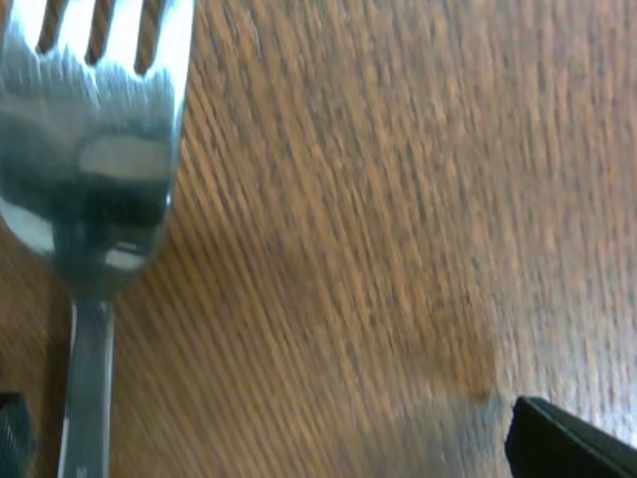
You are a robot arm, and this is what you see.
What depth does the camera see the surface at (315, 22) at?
Its depth is about 7.8 cm.
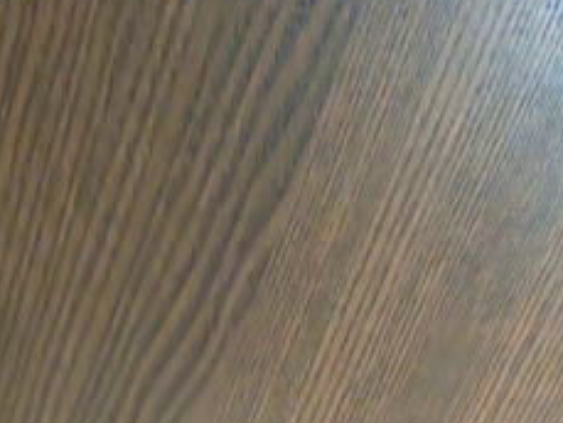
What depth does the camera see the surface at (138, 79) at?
Its depth is about 17.2 cm.
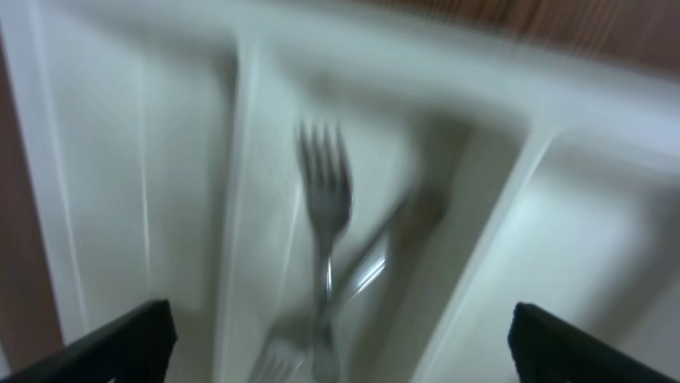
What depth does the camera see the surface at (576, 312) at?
Its depth is about 17.8 cm.
